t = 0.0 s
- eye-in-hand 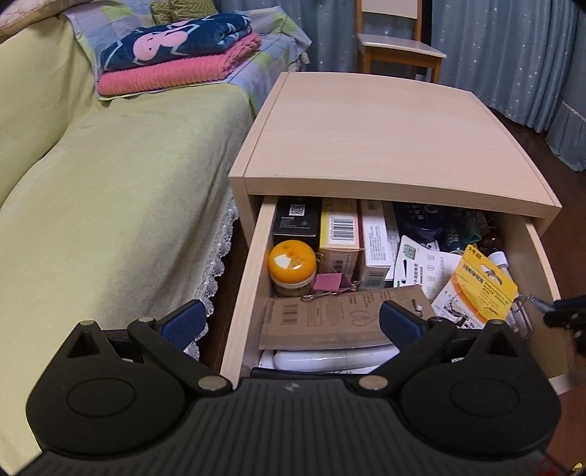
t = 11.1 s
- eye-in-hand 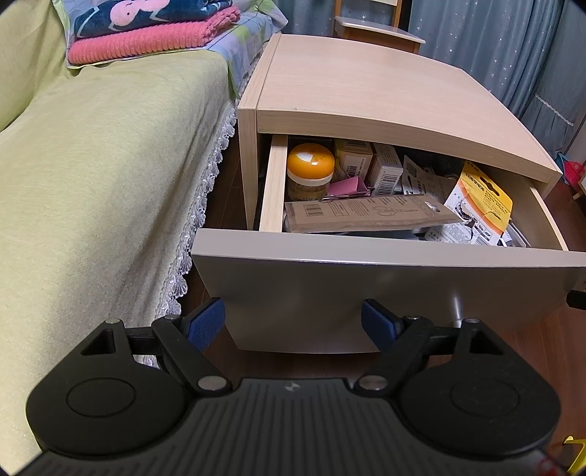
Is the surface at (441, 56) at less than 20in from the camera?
no
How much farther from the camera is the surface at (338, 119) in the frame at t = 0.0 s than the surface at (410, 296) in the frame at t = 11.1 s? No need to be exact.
8in
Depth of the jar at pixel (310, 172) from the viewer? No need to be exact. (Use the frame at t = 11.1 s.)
9in
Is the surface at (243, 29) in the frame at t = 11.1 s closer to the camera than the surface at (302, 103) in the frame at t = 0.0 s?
no
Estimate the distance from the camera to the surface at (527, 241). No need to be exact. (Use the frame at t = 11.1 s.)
10in
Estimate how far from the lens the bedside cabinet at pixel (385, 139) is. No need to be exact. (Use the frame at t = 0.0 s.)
12in
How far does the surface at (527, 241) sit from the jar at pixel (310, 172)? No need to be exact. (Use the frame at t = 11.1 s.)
11in
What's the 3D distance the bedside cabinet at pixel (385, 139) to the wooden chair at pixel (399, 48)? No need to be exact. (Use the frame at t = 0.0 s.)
32in
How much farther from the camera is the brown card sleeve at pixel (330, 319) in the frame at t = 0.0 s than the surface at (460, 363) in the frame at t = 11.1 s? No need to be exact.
6in
